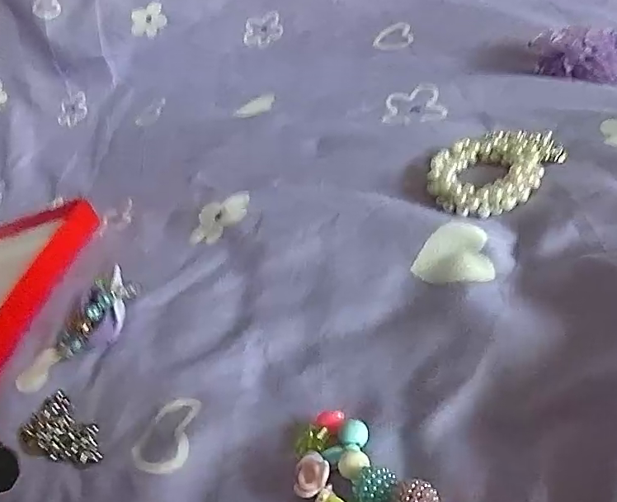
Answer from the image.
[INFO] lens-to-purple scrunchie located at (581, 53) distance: 298mm
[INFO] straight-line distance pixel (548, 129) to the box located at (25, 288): 361mm
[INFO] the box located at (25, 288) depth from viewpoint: 334mm
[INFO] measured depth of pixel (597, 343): 143mm
